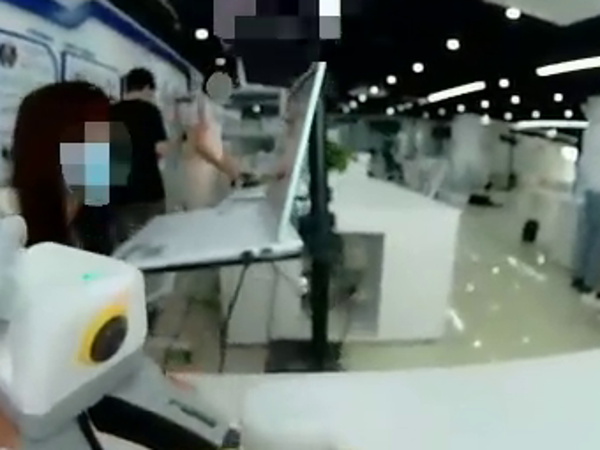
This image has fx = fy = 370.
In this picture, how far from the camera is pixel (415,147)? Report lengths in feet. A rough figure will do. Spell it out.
Fifteen feet
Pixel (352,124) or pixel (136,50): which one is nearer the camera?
Pixel (136,50)
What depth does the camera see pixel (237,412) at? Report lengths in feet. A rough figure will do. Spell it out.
One foot
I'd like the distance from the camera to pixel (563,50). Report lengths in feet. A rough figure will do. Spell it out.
Eleven feet
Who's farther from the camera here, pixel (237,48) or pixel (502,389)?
Pixel (237,48)
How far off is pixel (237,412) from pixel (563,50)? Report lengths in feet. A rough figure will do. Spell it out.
Sixteen feet
